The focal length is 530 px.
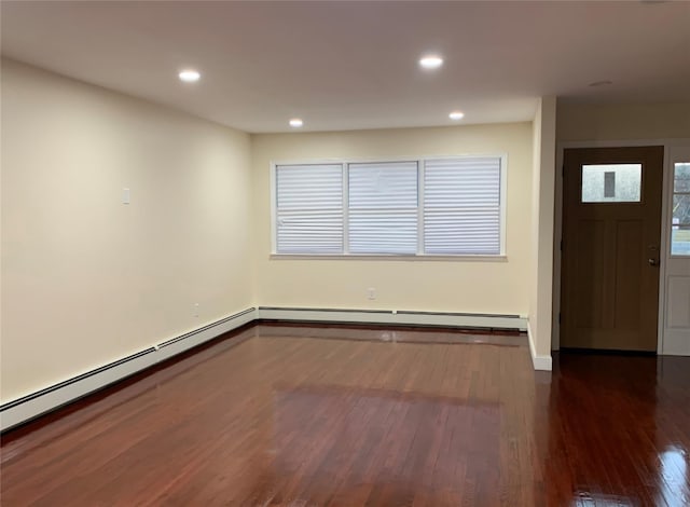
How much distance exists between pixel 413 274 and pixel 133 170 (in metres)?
3.48

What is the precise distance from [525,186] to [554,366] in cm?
225

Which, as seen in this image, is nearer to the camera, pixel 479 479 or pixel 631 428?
pixel 479 479

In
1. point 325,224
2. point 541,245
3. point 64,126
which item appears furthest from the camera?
point 325,224

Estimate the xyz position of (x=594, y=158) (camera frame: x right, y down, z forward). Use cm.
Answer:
(247, -94, 529)

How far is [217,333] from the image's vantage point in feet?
19.8

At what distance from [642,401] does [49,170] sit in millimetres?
4609

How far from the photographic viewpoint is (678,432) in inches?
134

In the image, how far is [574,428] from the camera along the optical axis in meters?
3.45

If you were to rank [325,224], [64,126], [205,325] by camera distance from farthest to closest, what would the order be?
[325,224], [205,325], [64,126]

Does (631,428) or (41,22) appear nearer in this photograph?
(41,22)

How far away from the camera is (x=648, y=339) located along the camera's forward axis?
5328 mm

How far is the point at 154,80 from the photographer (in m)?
4.05

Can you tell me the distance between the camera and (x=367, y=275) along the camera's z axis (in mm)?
6797

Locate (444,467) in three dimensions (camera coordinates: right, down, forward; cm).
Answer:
(55, 118, 294)

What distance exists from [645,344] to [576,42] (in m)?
3.47

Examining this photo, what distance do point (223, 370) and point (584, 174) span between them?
398cm

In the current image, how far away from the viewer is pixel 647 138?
5.18m

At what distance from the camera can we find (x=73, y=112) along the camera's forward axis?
4.00 m

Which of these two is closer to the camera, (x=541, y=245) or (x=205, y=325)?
(x=541, y=245)

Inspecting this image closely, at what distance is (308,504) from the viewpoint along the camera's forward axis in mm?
2564

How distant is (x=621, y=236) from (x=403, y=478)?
3.72m

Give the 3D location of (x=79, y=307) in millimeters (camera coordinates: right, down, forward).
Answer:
(-2026, 415, 4078)
